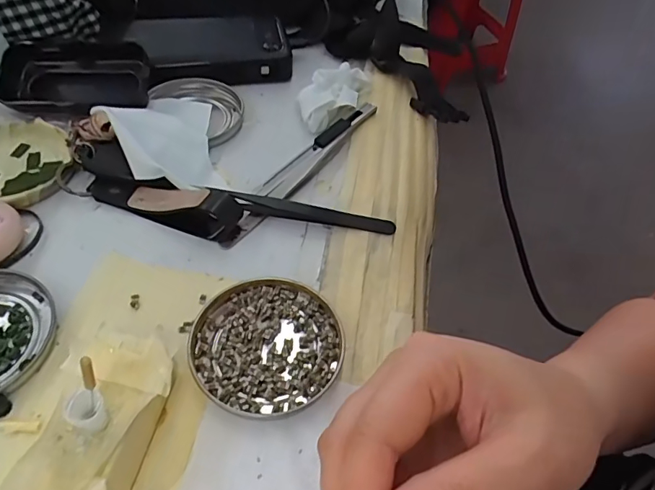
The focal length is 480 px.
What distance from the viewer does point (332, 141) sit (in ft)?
1.175

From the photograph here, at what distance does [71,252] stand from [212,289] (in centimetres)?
9.1

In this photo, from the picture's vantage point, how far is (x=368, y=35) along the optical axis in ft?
1.493

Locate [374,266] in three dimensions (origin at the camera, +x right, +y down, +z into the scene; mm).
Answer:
(29, 13, 300)

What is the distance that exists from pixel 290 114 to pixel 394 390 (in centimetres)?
27.3

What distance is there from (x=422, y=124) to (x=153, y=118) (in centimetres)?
20.7

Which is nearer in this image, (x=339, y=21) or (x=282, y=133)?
(x=282, y=133)

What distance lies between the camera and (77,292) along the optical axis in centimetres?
27.5

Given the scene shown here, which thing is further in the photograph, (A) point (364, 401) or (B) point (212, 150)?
(B) point (212, 150)

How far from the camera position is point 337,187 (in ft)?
1.116

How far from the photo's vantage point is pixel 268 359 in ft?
0.820

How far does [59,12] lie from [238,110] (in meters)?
0.155

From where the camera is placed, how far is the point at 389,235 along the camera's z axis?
311 millimetres

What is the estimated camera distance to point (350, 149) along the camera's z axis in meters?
0.361

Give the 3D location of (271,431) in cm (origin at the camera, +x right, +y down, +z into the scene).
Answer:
(-2.7, 9.0, 23.3)

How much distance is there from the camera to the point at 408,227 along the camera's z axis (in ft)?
1.042

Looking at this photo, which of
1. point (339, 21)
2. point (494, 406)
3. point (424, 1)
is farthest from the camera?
point (424, 1)

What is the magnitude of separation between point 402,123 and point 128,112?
0.208 metres

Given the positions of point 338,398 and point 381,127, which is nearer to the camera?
point 338,398

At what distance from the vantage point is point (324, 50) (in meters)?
0.442

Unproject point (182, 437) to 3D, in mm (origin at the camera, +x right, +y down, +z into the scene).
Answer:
(-69, 91, 228)

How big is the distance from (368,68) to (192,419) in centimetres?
33.2

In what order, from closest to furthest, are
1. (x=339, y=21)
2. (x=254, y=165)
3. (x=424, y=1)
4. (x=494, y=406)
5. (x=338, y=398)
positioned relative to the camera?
(x=494, y=406)
(x=338, y=398)
(x=254, y=165)
(x=339, y=21)
(x=424, y=1)
